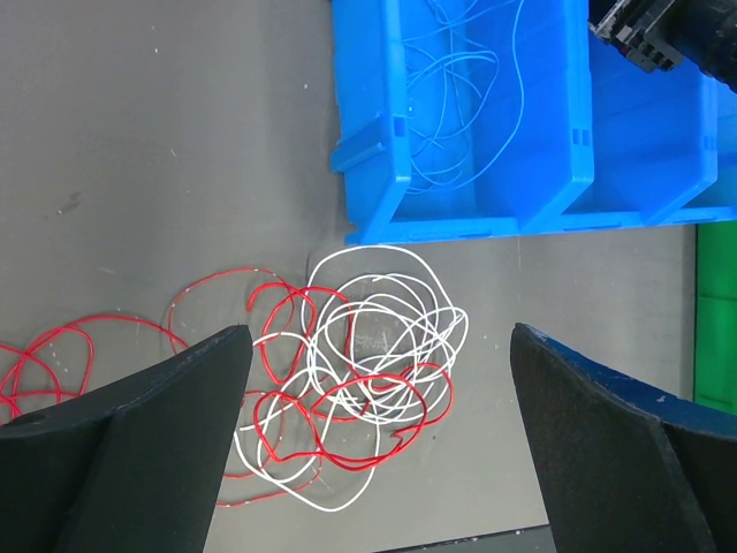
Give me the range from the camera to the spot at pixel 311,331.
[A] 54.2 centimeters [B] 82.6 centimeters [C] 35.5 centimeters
[C]
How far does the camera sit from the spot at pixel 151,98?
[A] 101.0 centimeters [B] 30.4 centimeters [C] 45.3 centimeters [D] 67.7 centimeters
[B]
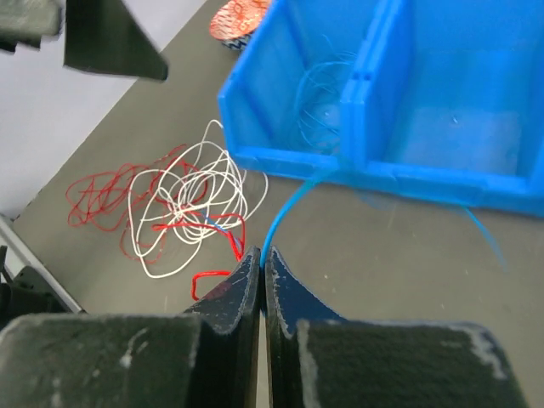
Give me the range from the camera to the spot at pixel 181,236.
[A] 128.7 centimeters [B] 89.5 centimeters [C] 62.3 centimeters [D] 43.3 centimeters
[D]
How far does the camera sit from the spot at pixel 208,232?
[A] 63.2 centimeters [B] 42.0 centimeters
[B]
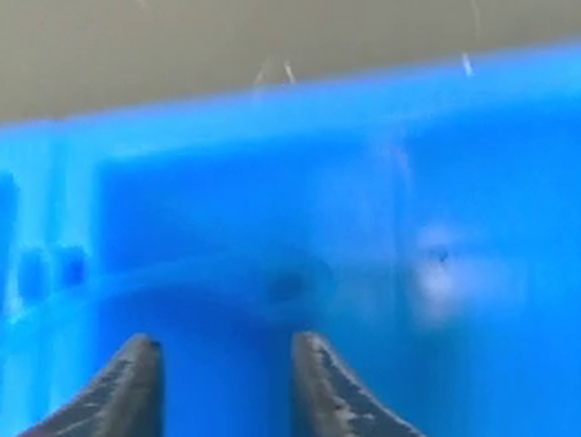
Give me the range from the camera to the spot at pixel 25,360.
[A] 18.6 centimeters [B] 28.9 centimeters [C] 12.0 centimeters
[A]
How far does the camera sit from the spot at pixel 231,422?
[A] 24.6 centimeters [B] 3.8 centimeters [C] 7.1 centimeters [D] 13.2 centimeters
[A]
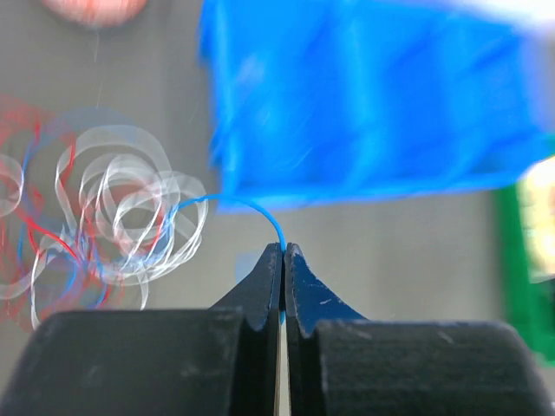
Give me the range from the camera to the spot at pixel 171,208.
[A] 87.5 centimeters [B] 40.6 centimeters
[B]
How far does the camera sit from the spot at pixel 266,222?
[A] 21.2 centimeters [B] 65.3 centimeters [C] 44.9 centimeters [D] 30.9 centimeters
[C]
